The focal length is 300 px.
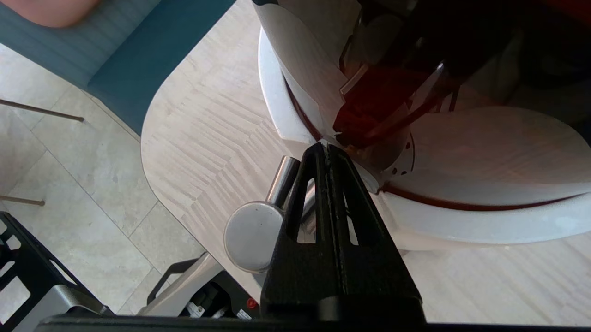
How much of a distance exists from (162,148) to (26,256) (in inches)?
13.22

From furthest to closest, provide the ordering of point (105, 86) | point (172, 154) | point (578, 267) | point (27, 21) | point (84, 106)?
point (84, 106), point (105, 86), point (27, 21), point (172, 154), point (578, 267)

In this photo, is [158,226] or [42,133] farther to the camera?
[42,133]

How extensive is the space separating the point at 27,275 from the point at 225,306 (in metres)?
0.52

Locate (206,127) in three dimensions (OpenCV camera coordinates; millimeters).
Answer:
(-128, -58, 429)

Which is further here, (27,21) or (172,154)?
(27,21)

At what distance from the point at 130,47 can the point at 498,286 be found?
1123mm

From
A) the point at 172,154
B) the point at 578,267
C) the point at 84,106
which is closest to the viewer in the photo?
the point at 578,267

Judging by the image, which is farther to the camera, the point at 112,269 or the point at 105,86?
the point at 112,269

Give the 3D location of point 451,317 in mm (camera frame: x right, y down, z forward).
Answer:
(155, 149, 295)

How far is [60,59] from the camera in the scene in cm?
89.8

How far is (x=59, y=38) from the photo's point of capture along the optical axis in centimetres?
86.4

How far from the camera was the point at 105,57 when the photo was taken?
3.208 feet

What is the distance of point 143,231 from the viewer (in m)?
1.33

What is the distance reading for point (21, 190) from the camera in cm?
159.6

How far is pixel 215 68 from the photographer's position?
45.4 centimetres

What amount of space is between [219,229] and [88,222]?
4.521ft

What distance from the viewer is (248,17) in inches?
18.39

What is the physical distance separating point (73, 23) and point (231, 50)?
0.68 m

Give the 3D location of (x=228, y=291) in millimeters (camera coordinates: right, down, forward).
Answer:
(-205, 381, 917)

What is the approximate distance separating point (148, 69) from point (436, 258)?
0.94 meters

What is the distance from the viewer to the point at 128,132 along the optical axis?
1.51 m

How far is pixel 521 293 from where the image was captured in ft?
0.94
